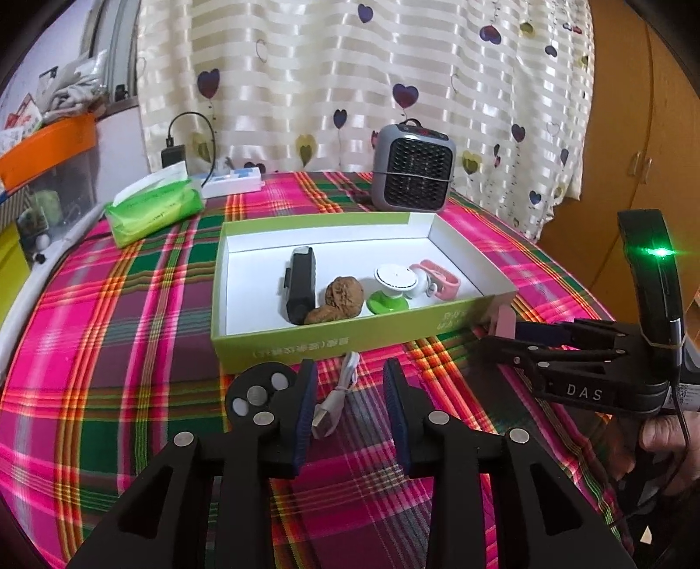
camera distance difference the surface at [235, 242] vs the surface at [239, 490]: 197 millimeters
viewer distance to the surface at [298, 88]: 427 millimeters
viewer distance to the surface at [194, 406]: 133 millimeters
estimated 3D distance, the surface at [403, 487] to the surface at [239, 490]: 101 millimeters
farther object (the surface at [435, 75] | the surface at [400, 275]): the surface at [435, 75]
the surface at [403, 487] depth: 114 millimeters
